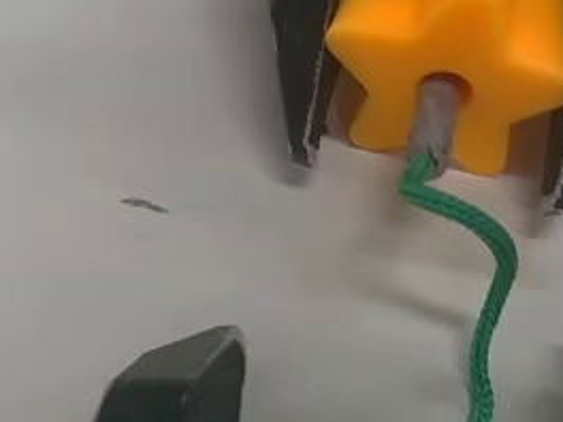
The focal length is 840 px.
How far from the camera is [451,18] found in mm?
103

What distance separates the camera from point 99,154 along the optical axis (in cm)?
12.4

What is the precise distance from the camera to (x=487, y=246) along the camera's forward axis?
0.116m

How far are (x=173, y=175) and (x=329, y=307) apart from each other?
3.0cm

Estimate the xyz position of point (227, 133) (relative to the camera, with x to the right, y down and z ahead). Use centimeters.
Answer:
(-0.8, -1.1, 12.6)

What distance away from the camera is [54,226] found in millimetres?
118

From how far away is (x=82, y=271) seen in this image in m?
0.114

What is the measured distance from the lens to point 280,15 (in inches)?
4.44

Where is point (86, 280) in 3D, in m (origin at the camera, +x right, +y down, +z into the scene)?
(-0.026, 0.009, 0.113)

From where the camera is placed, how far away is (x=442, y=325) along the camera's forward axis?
10.9cm

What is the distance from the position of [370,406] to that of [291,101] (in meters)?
0.041

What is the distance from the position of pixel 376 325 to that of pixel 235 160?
0.107 feet

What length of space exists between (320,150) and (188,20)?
3.3 cm

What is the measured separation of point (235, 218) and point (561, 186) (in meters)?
0.044

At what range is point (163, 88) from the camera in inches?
5.14

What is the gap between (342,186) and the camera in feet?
0.398

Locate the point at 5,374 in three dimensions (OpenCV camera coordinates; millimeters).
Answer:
(-34, 20, 106)

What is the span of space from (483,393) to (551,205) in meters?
0.026
